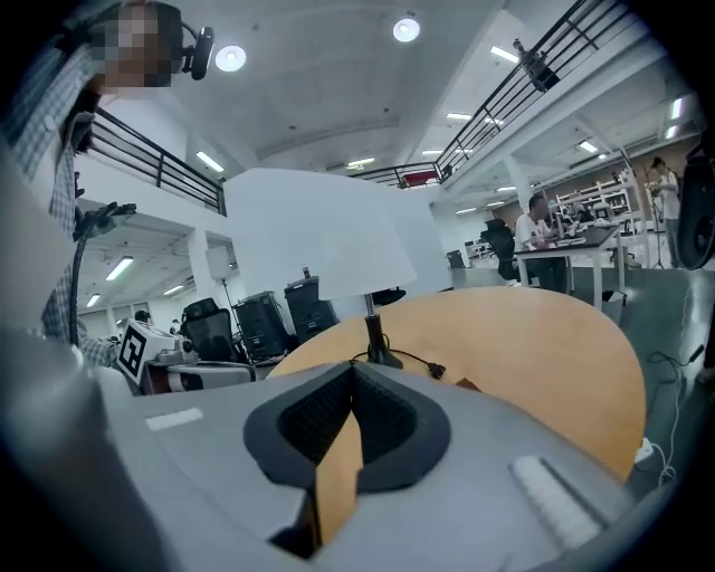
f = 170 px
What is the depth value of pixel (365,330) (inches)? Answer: about 25.2 inches
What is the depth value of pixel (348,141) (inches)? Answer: about 194.4 inches
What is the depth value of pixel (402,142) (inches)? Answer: about 195.3 inches
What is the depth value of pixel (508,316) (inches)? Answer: about 14.6 inches
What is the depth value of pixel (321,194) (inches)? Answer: about 105.1 inches
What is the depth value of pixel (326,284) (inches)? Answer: about 11.5 inches
